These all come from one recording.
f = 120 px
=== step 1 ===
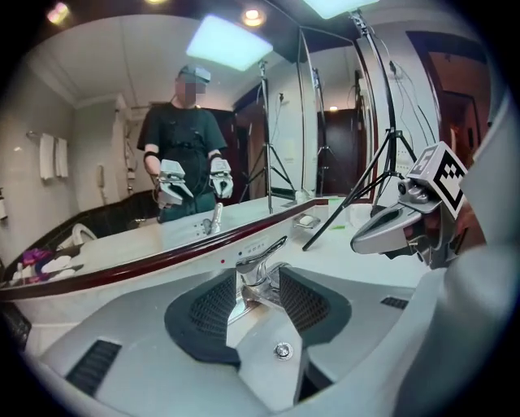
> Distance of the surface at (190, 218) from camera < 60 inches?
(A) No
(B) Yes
B
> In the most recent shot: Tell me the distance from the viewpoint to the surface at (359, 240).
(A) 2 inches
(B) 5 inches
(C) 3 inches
B
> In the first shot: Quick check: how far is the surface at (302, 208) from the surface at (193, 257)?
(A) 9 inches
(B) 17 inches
B
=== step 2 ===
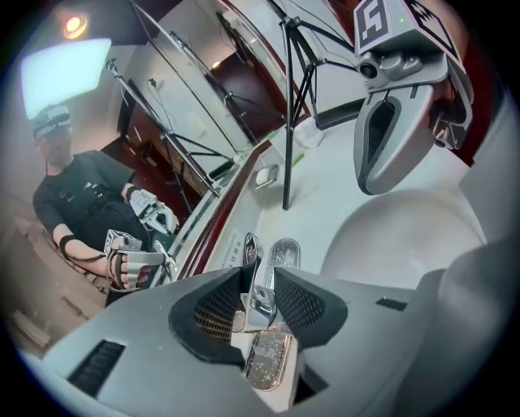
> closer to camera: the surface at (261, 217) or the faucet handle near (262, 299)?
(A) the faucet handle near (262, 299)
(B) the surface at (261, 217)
A
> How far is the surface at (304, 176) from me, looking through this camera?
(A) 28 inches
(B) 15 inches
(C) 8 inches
B
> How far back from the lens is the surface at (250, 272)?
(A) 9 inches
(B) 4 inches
B
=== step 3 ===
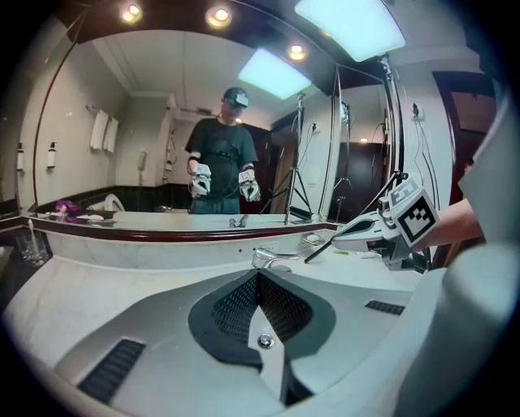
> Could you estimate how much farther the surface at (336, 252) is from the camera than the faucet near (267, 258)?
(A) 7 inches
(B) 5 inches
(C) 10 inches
C
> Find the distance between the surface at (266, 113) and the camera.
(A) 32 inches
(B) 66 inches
B
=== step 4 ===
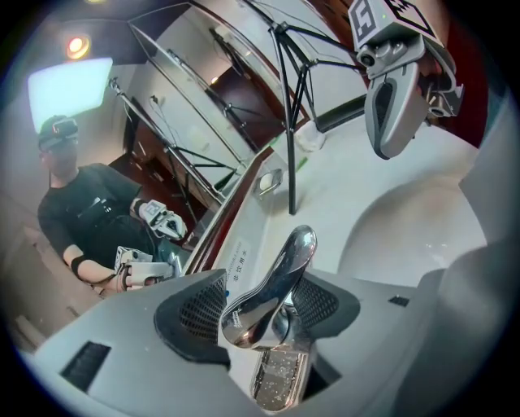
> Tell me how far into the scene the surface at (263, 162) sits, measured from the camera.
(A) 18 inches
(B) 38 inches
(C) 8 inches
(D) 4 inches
A
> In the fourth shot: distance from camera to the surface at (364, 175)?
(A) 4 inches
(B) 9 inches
B
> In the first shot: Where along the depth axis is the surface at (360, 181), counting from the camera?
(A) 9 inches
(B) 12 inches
B
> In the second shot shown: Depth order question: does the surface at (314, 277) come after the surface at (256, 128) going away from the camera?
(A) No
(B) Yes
A
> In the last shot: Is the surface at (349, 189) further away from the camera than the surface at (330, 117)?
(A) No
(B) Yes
A
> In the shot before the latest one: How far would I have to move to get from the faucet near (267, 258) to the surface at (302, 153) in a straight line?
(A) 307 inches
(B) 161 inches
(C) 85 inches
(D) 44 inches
D
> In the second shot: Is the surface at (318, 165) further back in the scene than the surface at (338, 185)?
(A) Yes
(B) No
A
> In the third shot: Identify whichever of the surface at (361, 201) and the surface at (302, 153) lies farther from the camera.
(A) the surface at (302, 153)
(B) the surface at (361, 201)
A
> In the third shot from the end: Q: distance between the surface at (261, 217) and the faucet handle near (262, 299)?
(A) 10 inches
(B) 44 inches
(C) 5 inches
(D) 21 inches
A
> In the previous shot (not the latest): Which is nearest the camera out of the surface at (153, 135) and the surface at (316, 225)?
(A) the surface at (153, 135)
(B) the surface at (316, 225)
B
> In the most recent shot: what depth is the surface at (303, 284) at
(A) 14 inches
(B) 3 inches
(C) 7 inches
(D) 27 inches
B
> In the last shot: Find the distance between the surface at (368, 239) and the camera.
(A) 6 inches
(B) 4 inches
A
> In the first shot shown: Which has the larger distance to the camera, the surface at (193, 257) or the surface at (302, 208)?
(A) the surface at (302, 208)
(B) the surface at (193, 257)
A
